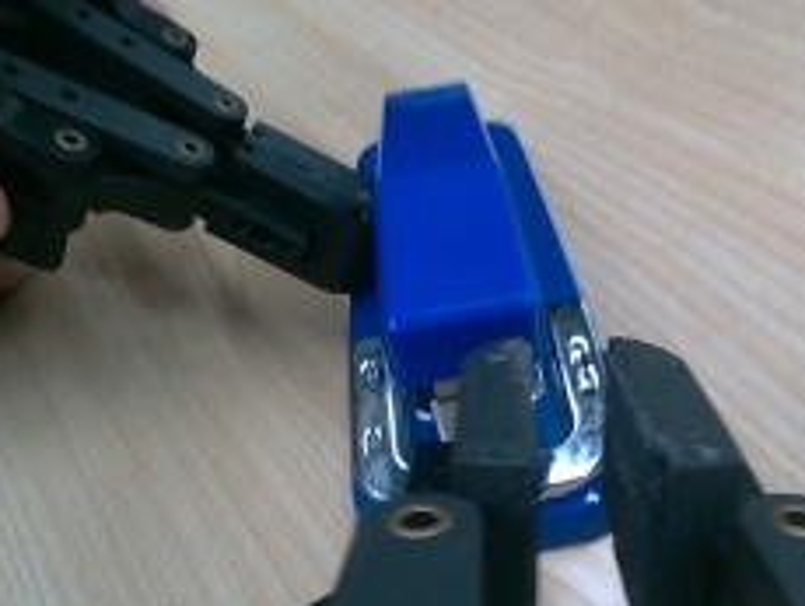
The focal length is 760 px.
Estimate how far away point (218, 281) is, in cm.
21.1
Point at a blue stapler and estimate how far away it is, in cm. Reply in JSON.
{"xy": [477, 285], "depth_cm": 10.5}
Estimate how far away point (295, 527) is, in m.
0.16
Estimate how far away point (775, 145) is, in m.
0.23
